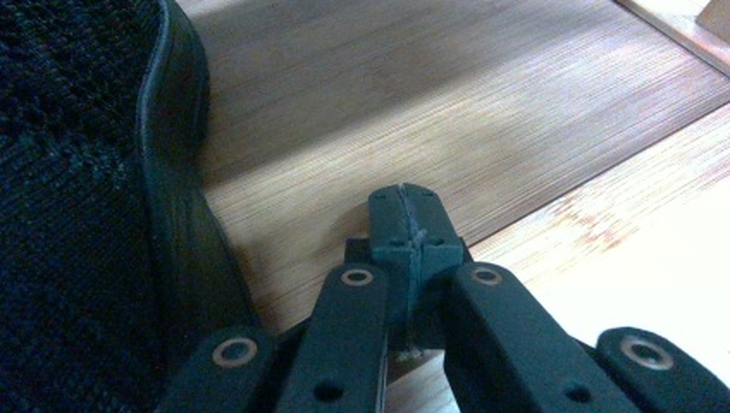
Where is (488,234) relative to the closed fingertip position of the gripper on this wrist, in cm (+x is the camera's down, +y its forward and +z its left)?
(0.1, 0.2, -2.8)

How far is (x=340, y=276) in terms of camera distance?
72mm

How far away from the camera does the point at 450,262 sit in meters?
0.076

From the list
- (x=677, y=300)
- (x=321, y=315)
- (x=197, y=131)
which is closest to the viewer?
(x=321, y=315)

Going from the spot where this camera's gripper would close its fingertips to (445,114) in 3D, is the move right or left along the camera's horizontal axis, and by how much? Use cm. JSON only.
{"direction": "right", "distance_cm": 2.0}

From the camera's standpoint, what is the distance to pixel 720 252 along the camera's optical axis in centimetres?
11.1

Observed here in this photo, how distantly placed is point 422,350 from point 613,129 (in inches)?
4.14

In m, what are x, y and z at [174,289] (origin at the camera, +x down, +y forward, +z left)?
(0.018, 0.083, 0.042)

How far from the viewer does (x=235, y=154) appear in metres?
0.135

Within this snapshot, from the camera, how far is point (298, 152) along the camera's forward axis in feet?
0.438

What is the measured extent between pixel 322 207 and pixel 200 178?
0.150ft

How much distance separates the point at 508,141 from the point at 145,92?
0.382 feet

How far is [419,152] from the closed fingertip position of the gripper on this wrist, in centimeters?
3.3

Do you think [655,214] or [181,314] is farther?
[655,214]

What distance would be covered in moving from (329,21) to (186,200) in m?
0.109

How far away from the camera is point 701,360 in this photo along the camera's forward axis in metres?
0.099

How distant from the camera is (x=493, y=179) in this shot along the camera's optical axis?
12.4 cm

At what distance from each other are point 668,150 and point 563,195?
0.140 ft

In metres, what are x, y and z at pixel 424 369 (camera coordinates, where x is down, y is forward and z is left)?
(0.038, 0.087, -0.014)

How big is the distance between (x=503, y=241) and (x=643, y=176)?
0.053 meters

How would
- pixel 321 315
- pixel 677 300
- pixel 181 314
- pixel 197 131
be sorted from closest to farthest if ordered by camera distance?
1. pixel 321 315
2. pixel 181 314
3. pixel 677 300
4. pixel 197 131

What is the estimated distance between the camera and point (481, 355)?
0.061 m

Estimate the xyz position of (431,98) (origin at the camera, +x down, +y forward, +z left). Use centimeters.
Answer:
(-4.1, 14.1, -2.5)

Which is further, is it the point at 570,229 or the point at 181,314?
the point at 570,229

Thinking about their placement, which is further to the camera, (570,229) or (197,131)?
(197,131)

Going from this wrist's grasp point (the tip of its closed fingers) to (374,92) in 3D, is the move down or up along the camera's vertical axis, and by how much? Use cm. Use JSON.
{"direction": "up", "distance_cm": 5.2}

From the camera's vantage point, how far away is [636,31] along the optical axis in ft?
0.493
